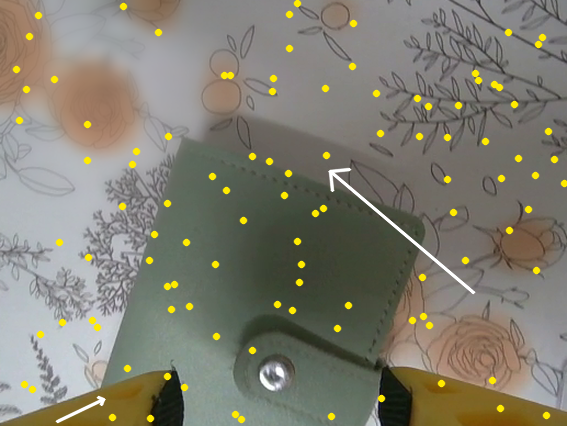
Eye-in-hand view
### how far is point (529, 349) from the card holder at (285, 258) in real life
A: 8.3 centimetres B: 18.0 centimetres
A

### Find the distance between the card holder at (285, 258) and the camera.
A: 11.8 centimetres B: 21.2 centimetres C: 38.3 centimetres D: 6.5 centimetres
A

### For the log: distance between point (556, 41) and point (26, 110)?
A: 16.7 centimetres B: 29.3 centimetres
A

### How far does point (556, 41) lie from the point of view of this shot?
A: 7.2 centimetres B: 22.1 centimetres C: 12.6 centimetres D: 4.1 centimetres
C

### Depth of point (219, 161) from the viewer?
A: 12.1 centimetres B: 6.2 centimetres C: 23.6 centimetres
A

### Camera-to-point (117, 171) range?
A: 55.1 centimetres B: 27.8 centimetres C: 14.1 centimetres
C

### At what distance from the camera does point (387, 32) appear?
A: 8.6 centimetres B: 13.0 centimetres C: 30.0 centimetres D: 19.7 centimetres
B

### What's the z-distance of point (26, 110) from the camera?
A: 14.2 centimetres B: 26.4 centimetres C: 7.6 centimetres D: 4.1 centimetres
A

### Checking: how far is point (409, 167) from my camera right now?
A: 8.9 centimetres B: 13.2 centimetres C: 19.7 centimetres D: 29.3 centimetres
B

